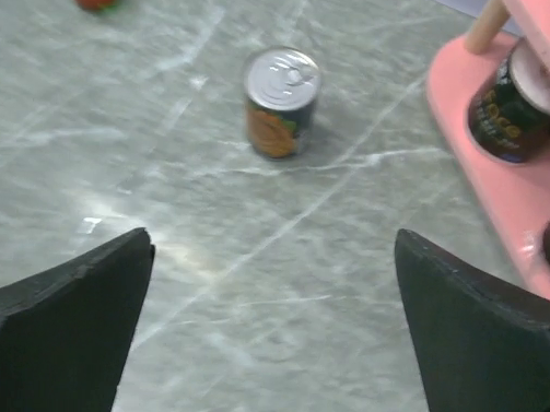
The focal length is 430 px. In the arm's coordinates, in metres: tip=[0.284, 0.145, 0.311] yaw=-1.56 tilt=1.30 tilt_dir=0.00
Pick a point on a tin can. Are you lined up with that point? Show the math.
Tin can: at (282, 77)
Where the gripper would land if it went straight down: (277, 330)
Offset right in the image ≈ 0.003 m
Offset up in the image ≈ 0.220 m
Image right, in the arm's axes = (cos(yaw), sin(yaw)) = (cos(-1.56), sin(-1.56)) = (0.011, -1.000)
Image up, in the arm's axes = (-sin(yaw), cos(yaw)) = (1.000, 0.011)
Move = offset right · image right + offset up · image up = 0.003 · (0.011, -1.000) + 0.220 · (1.000, 0.011) = (0.220, -0.001) m
New position = tip + move = (0.284, 0.145) + (0.220, -0.001) = (0.504, 0.144) m
Length of the move = √(0.220² + (-0.001)²) = 0.220 m
Lined up (within 0.02 m)? 0.220 ≥ 0.02, so no
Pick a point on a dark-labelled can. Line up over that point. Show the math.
Dark-labelled can: at (521, 115)
Where the gripper would land if it went straight down: (277, 330)
Offset right in the image ≈ 0.228 m
Offset up in the image ≈ 0.183 m
Image right, in the arm's axes = (cos(yaw), sin(yaw)) = (cos(-1.56), sin(-1.56)) = (0.011, -1.000)
Image up, in the arm's axes = (-sin(yaw), cos(yaw)) = (1.000, 0.011)
Move = offset right · image right + offset up · image up = 0.228 · (0.011, -1.000) + 0.183 · (1.000, 0.011) = (0.186, -0.226) m
New position = tip + move = (0.284, 0.145) + (0.186, -0.226) = (0.470, -0.081) m
Length of the move = √(0.186² + (-0.226)²) = 0.293 m
Lined up before the move (within 0.02 m)? 0.293 ≥ 0.02, so no
